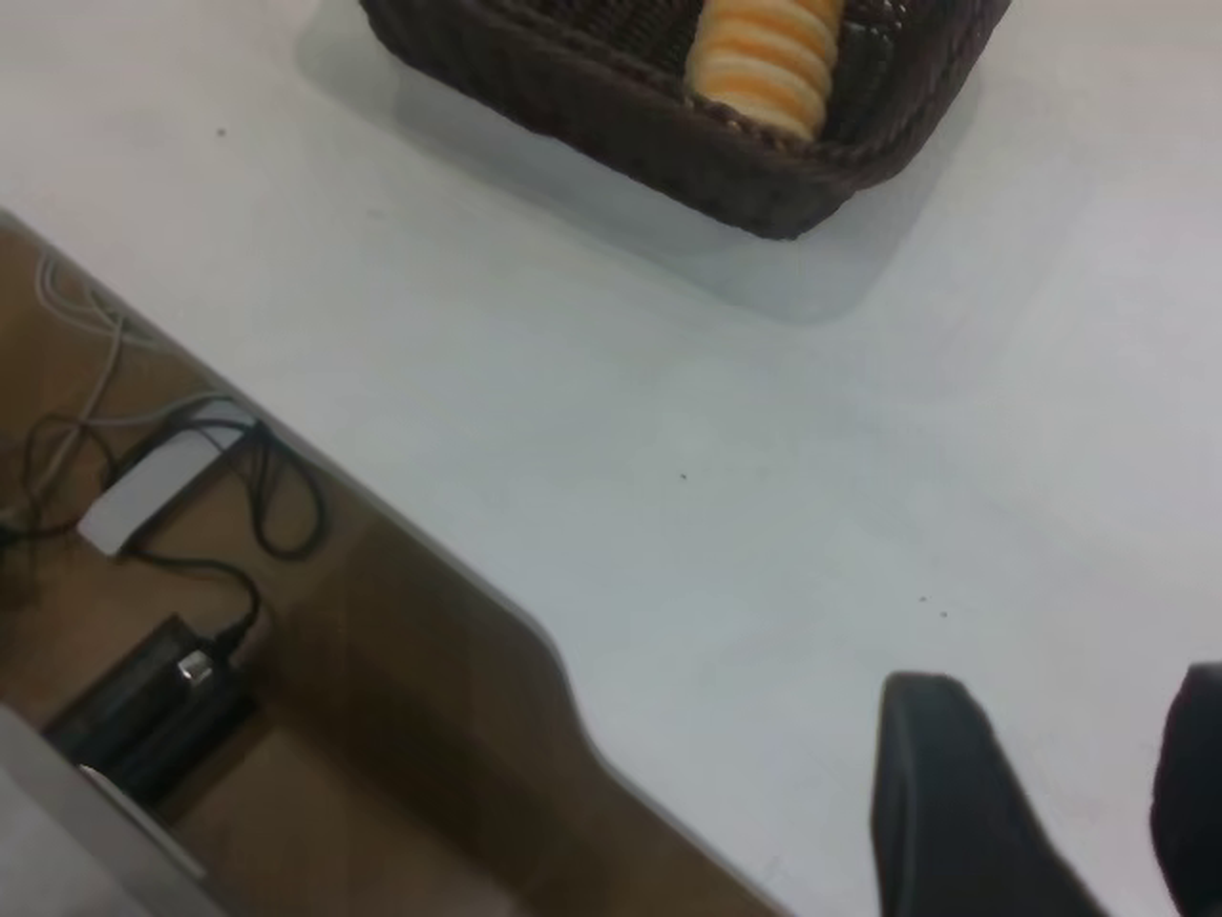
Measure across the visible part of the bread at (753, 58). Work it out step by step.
Real size ≈ 6.0 cm
Edges: (693, 49), (831, 70)
Size in pixels = √((831 - 693)² + (70 - 49)²) = 140 px
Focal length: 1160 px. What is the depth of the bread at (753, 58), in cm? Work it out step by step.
Depth = focal length × real size / size in pixels = 1160 × 6.0 / 140 = 49.7 cm
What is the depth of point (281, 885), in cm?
118.4
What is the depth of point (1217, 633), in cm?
44.9
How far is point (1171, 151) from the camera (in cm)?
55.7
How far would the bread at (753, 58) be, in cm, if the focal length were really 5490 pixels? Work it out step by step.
Depth = focal length × real size / size in pixels = 5490 × 6.0 / 140 = 235.3 cm
